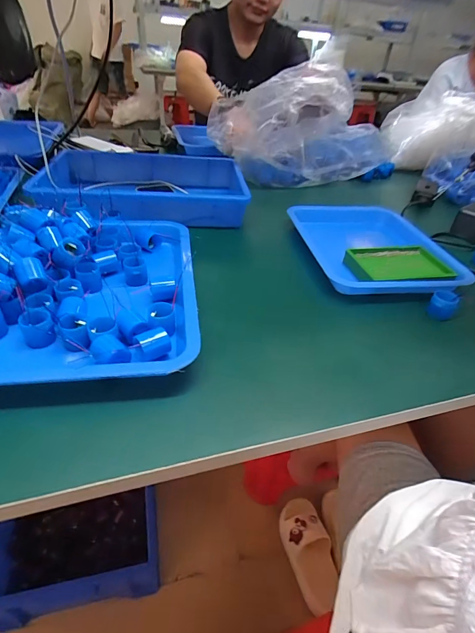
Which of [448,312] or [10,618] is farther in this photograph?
[10,618]

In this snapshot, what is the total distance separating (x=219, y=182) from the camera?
2.667ft

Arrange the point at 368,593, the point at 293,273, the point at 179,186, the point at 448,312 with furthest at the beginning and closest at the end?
the point at 179,186, the point at 293,273, the point at 448,312, the point at 368,593

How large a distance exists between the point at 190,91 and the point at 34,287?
3.090ft

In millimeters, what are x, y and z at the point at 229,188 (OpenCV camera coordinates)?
(-18, -299, 820)

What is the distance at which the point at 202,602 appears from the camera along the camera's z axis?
0.818m

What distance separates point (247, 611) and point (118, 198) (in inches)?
36.58

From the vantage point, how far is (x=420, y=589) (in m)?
0.240

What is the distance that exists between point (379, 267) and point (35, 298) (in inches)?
18.97

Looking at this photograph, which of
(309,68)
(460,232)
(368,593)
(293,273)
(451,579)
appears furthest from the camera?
(309,68)

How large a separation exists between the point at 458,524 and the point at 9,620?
36.43 inches

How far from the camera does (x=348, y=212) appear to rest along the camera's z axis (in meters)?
0.710

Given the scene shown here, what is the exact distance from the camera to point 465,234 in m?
0.684

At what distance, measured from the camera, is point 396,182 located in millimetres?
1022

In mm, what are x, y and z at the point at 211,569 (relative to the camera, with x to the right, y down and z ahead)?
(-63, 628, 869)

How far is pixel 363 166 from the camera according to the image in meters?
0.960

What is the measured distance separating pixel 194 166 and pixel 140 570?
877 mm

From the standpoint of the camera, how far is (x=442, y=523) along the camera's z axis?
281mm

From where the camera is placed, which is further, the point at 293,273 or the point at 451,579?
the point at 293,273

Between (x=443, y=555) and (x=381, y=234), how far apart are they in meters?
0.605

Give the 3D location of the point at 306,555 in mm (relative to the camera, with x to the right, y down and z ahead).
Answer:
(171, 590, 865)

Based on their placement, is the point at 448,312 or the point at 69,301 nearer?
the point at 69,301

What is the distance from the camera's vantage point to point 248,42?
4.616ft
